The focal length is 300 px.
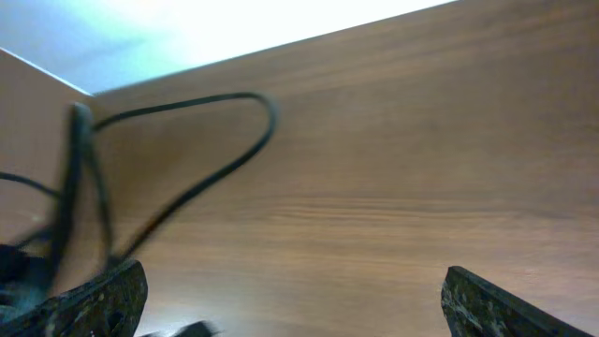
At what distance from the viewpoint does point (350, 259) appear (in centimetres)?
49.4

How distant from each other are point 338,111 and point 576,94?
1.204 feet

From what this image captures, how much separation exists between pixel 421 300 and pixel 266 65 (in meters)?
0.58

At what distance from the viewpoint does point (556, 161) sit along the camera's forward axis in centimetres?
42.8

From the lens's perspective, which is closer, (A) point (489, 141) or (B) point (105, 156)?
(A) point (489, 141)

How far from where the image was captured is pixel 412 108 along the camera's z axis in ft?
1.78

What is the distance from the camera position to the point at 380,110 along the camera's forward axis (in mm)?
566

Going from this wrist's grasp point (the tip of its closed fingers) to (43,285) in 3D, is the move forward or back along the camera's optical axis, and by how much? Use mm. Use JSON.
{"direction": "forward", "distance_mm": 116}

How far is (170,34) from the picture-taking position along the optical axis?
726 mm

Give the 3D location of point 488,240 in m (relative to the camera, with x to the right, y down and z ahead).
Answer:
(0.271, 0.103, 0.428)

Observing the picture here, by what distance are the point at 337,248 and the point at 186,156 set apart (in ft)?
1.41

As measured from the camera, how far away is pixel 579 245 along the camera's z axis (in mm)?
386

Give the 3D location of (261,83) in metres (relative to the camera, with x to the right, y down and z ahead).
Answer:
(-0.083, -0.197, 0.712)

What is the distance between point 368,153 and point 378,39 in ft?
0.83

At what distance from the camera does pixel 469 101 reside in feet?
1.66

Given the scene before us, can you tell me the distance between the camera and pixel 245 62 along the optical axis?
761mm

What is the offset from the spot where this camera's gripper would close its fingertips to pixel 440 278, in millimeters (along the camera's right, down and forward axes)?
(207, 125, 340)

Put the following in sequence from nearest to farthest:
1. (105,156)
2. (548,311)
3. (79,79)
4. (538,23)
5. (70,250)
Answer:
1. (548,311)
2. (538,23)
3. (70,250)
4. (105,156)
5. (79,79)

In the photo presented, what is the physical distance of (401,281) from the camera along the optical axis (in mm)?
453

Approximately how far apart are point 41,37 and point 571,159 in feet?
3.75

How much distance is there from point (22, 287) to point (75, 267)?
2.217ft

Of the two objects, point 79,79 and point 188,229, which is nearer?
point 188,229

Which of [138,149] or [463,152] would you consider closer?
[463,152]

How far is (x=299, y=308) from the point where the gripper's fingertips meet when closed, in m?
0.45

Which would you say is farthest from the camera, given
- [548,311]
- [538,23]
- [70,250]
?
[70,250]

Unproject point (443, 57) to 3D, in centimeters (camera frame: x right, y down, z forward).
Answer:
(26.8, -20.2, 55.3)

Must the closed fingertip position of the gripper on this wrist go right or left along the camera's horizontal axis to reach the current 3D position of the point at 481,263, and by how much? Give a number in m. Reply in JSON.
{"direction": "right", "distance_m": 0.259}
